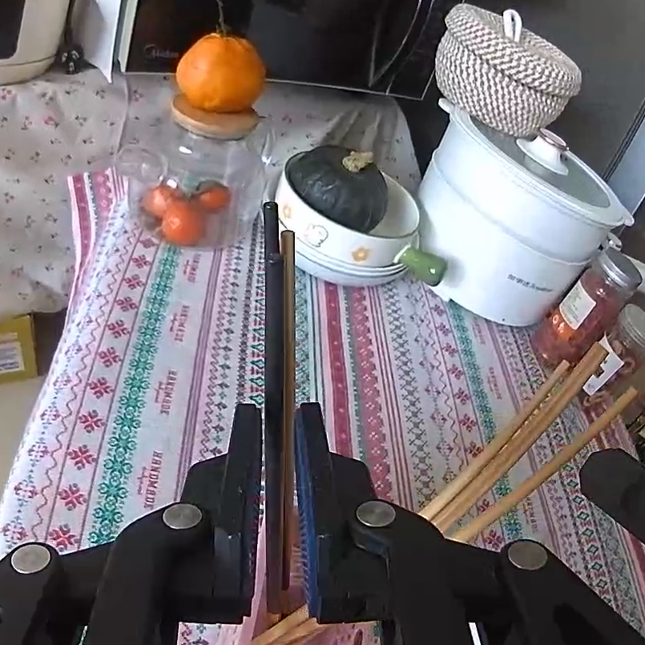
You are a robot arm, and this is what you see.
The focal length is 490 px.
Should the robot plan a wider path for the squash at [340, 180] than for the white cooker at [518, 217]?
A) no B) yes
A) no

A curtain drawn across the picture starting from the left side would cover which first, the white cooker at [518, 217] or the squash at [340, 180]?
A) the white cooker B) the squash
B) the squash

If the wrist camera were rolled a full turn about its viewing axis before the shot, which side of the white cooker at [518, 217] would the squash at [340, 180] appear on, right or left?
A) left B) right
A) left

If the squash at [340, 180] rested centered on top of the white cooker at [518, 217], would it hide the white cooker at [518, 217] from a camera looking straight down?
A) no B) yes
A) no

